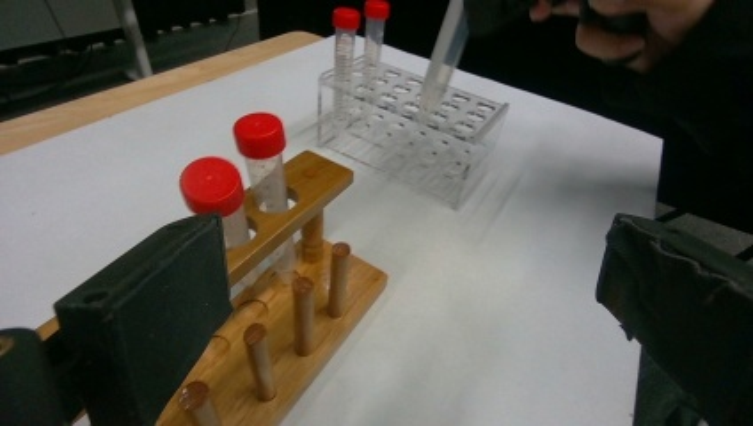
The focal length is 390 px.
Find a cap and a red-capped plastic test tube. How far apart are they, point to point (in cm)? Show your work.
Cap: pixel (210, 176), depth ≈ 13.5 cm
Red-capped plastic test tube: pixel (258, 128), depth ≈ 15.9 cm
Difference in the image plane ≈ 2.4 cm
Depth difference = 15.9 - 13.5 = 2.4 cm
Total distance = sqrt(difference in the image plane^2 + depth difference^2) = sqrt(2.4^2 + 2.4^2) = 3.4 cm
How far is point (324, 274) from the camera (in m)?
0.253
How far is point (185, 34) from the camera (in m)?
2.138
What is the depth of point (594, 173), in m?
0.407
